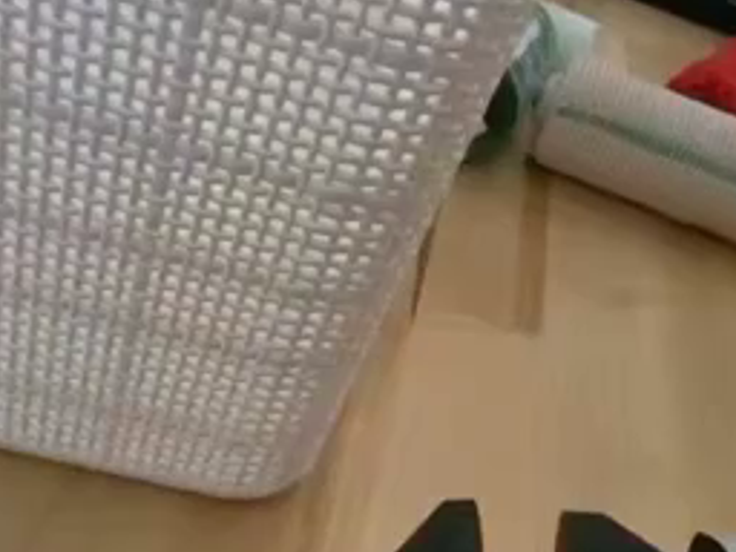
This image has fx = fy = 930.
What is the true 3D distance from the surface at (700, 130) to the surface at (76, 133)? Measure in centimeters.
29.8cm
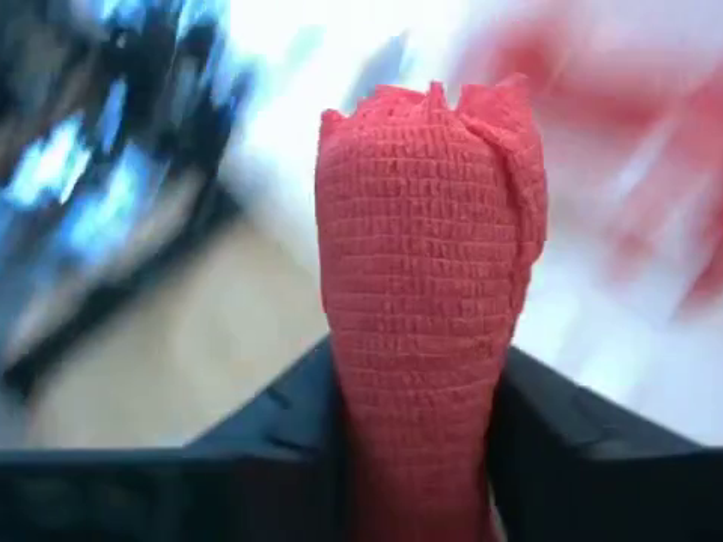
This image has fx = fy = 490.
What is the true 3D distance from the surface at (606, 360) to the surface at (332, 259)? Measure in centimeters.
35.6cm
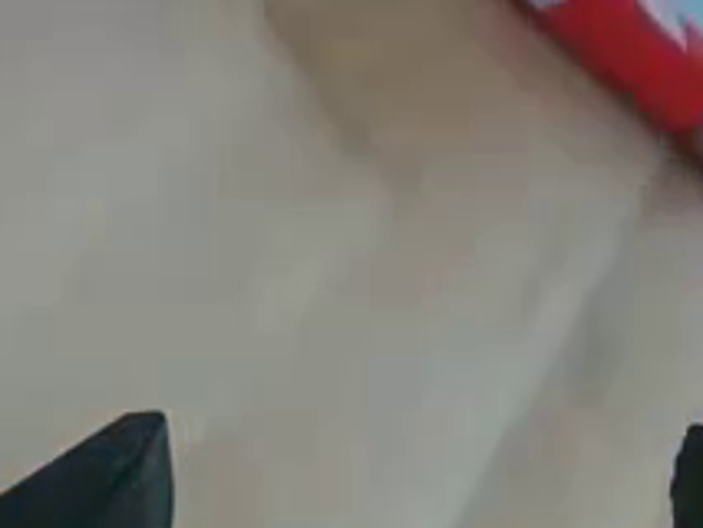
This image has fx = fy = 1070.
What is the true 3D distance from the surface at (546, 447) to the surface at (229, 348)? Measure in centimeters.
8.4cm
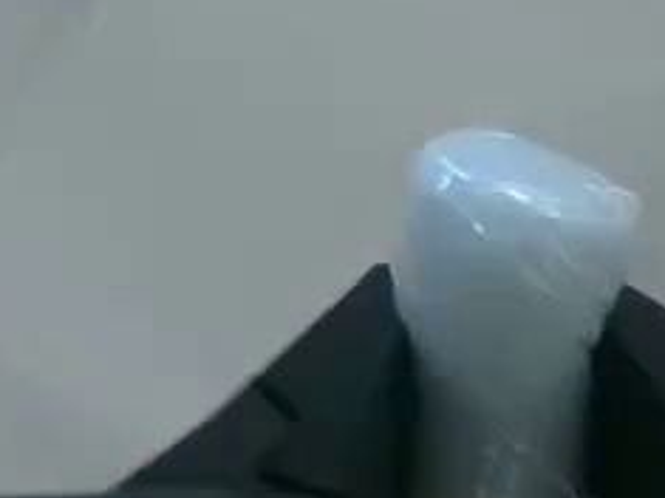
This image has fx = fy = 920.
What is the true 3D distance from the surface at (205, 281) to the surface at (502, 207)? Measure in centimeters.
28.7cm
